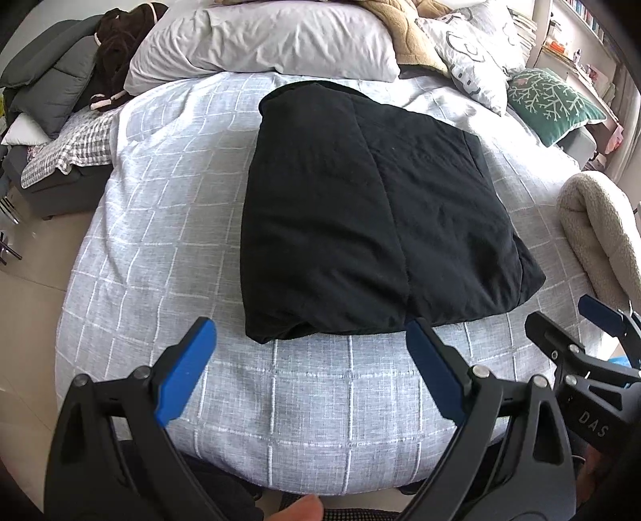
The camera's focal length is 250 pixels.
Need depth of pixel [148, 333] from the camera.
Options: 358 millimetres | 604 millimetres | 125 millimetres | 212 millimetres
212 millimetres

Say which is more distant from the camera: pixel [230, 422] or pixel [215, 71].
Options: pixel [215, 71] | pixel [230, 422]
pixel [215, 71]

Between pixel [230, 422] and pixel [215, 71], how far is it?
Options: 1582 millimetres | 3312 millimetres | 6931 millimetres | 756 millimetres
756 millimetres

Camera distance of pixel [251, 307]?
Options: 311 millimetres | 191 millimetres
191 millimetres

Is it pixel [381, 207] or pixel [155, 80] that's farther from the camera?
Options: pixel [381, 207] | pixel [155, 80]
pixel [155, 80]

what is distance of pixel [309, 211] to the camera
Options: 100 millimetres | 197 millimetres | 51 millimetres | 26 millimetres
197 millimetres

